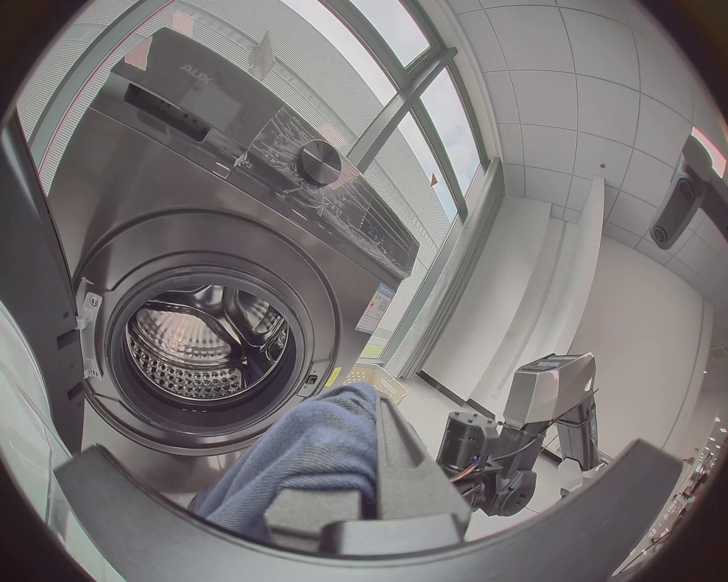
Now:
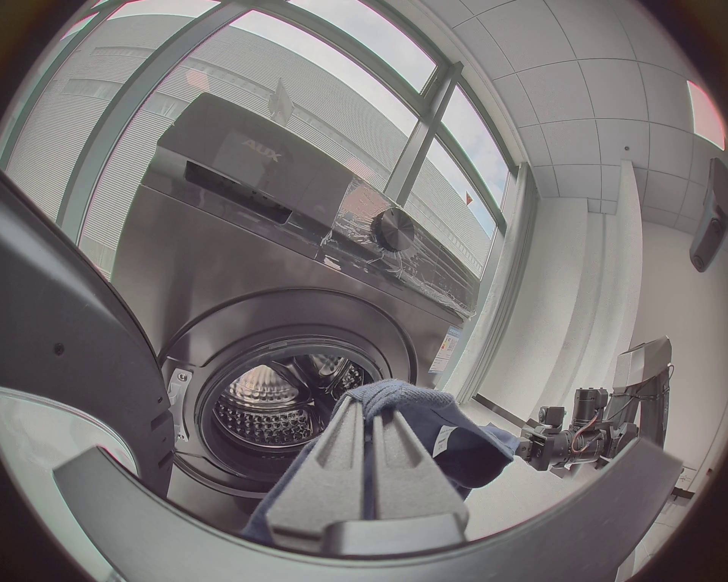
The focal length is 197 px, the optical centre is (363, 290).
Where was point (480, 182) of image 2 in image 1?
[449, 166]
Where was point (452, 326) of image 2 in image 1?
[384, 284]
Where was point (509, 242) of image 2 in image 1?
[467, 229]
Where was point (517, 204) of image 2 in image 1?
[481, 195]
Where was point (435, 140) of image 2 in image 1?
[409, 114]
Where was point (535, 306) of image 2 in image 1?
[483, 293]
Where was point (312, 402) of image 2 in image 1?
[245, 361]
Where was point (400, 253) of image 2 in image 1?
[322, 188]
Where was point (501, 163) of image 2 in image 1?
[475, 154]
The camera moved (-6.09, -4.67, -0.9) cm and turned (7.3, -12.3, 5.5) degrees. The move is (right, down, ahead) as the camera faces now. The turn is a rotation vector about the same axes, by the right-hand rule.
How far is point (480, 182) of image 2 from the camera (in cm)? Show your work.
In image 1: (449, 166)
Lens distortion: too large to triangulate
Depth by eye ≈ 144.3 cm
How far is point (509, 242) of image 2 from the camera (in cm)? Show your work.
In image 1: (467, 229)
Lens distortion: too large to triangulate
Depth by eye ≈ 167.3 cm
